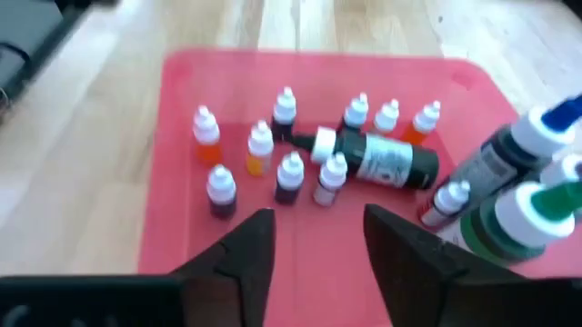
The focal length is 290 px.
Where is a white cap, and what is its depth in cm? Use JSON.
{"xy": [206, 132], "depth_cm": 19.6}
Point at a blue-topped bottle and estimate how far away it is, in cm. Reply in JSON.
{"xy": [518, 150], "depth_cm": 17.3}
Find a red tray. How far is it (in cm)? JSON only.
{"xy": [324, 294], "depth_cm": 18.8}
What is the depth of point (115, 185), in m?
0.21
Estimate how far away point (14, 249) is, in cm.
17.6
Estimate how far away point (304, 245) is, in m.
0.20
